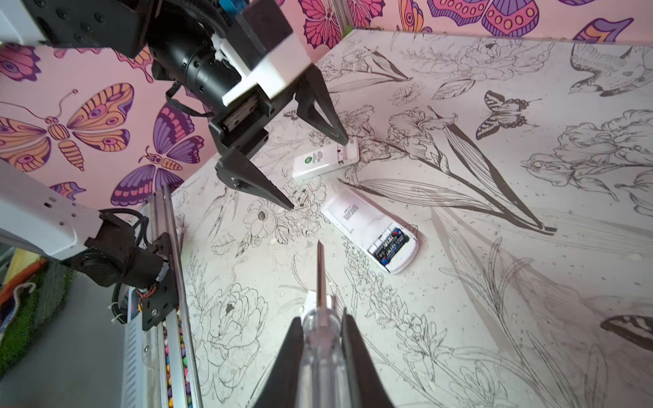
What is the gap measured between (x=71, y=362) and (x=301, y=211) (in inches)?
20.58

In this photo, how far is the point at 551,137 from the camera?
28.2 centimetres

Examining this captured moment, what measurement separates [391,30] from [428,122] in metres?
0.391

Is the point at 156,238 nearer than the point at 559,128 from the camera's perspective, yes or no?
No

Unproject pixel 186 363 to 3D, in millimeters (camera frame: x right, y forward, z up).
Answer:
(-198, 338, -228)

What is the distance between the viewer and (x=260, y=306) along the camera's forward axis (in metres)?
0.335

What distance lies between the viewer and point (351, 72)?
0.568m

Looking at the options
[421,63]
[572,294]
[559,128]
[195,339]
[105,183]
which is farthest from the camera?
[105,183]

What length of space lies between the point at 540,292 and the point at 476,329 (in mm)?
66

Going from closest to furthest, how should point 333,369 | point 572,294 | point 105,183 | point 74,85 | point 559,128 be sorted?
point 333,369 < point 572,294 < point 559,128 < point 74,85 < point 105,183

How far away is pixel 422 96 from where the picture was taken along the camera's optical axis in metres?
0.418

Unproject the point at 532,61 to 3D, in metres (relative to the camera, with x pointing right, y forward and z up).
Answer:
(0.326, 0.353, 0.198)

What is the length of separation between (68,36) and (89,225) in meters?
0.267

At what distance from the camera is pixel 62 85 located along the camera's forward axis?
0.488 meters

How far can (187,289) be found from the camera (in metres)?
0.417

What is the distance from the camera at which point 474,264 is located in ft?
0.813

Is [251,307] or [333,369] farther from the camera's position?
[251,307]

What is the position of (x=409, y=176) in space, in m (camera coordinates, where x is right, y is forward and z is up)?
(0.132, 0.341, 0.030)

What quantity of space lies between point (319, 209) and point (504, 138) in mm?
276

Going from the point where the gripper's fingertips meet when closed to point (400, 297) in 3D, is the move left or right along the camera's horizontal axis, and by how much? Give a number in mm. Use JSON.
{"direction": "right", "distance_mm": 92}

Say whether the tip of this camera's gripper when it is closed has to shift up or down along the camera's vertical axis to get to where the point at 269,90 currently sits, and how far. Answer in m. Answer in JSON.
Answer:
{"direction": "up", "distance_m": 0.120}

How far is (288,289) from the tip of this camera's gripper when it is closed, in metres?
0.249

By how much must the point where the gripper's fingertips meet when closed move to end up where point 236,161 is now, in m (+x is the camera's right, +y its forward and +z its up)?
(-0.072, 0.107, 0.081)

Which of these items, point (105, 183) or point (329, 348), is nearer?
point (329, 348)

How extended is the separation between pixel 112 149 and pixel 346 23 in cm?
74.5

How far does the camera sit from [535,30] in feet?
1.298

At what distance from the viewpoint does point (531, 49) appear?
1.202 feet
